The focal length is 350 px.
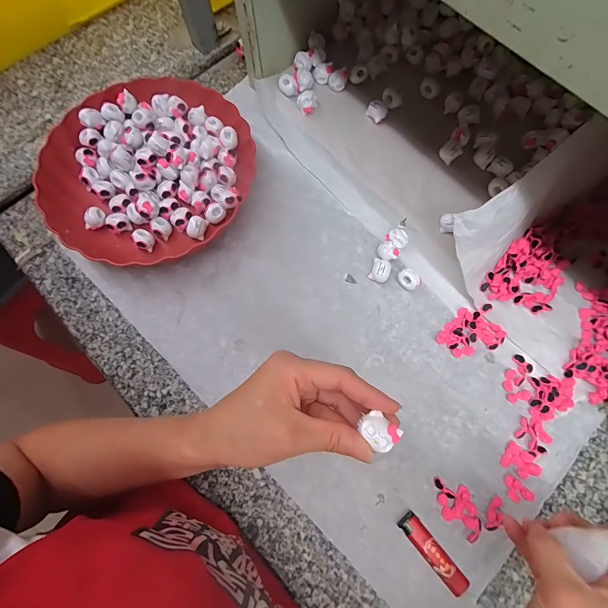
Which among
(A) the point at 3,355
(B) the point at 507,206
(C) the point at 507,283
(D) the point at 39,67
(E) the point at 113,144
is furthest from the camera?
(A) the point at 3,355

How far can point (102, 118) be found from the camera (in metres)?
0.435

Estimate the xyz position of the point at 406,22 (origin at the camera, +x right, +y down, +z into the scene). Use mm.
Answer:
(134, -366, 462)

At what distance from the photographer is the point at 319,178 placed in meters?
0.444

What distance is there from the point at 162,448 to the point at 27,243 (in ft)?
1.164

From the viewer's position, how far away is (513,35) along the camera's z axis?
20.1 cm

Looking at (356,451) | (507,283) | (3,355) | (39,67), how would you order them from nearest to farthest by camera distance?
(356,451) < (507,283) < (39,67) < (3,355)

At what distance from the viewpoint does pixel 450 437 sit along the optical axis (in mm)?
360

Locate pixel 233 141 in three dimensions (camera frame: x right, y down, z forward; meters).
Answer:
(-0.087, -0.199, 0.435)

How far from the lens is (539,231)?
15.10 inches

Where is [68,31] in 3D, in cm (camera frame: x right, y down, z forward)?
(-34.1, -39.4, 51.6)

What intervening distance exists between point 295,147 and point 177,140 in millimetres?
143

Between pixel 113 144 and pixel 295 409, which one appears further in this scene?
pixel 113 144

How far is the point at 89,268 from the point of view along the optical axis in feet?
1.368

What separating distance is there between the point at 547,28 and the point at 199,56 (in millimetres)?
471

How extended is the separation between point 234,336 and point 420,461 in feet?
0.771

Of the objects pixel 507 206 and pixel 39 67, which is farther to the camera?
pixel 39 67

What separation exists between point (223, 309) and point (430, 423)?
0.839ft

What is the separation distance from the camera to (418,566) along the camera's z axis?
32.8 cm

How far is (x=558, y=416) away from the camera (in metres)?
0.360

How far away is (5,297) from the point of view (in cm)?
66.7

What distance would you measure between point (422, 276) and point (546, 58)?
238mm

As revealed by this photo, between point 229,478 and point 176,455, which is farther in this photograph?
point 229,478
